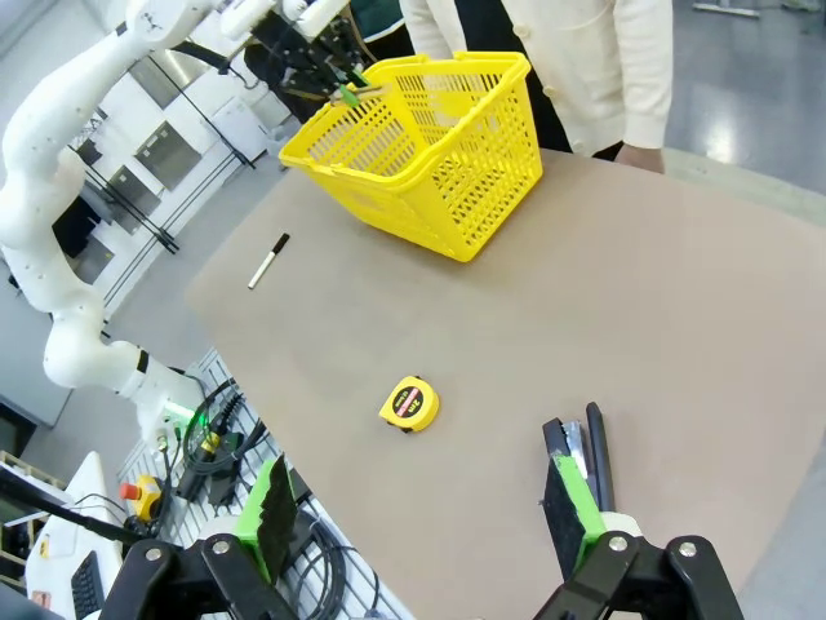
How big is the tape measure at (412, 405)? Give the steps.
Physical span ≈ 5.6 cm
Edge pixels: (399, 426), (426, 384)
Span in the image = √((426 − 399)² + (426 − 384)²) = 50 px
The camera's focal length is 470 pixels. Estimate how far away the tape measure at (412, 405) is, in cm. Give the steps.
Depth = focal length × physical span / span in the image = 470 × 5.6 / 50 = 52.6 cm
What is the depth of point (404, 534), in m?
0.455
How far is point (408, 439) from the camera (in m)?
0.521
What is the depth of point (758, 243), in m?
0.417
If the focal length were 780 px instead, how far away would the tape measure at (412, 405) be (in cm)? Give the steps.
Depth = focal length × physical span / span in the image = 780 × 5.6 / 50 = 87.4 cm
